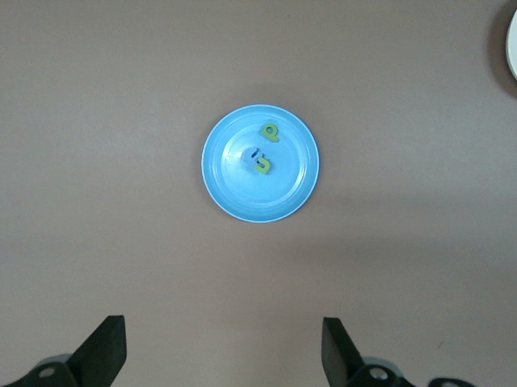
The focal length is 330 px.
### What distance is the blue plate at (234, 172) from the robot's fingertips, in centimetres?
44.6

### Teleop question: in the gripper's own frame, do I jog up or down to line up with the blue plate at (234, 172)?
up

